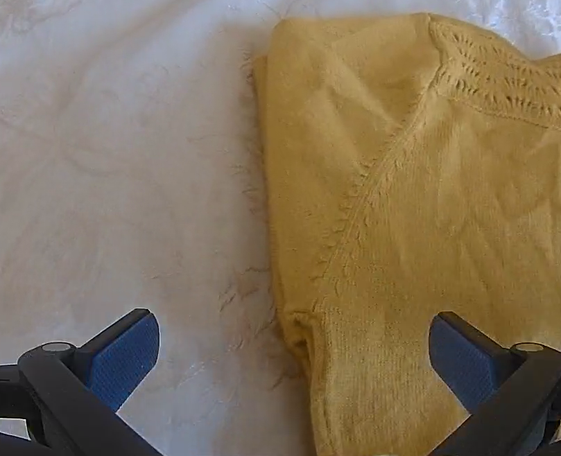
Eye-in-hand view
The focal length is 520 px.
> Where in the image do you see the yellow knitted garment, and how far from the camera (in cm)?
(474, 189), 23 centimeters
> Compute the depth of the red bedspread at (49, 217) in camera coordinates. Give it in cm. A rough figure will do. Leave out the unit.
red bedspread not found
